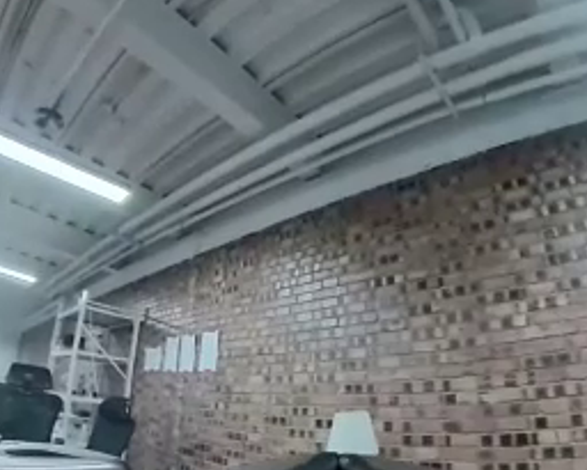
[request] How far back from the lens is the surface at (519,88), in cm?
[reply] 134.3
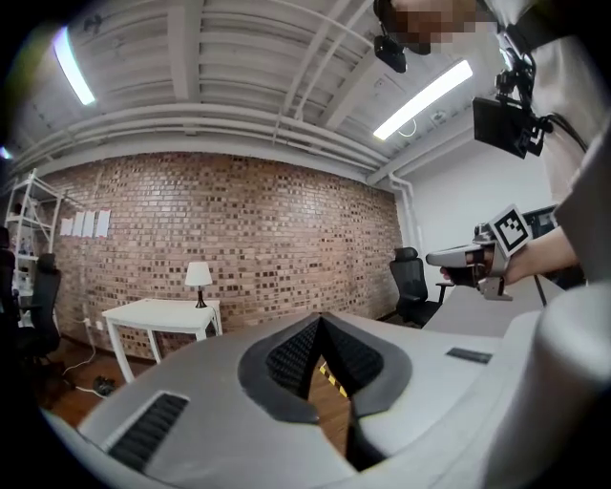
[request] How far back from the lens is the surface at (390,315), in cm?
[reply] 208.7
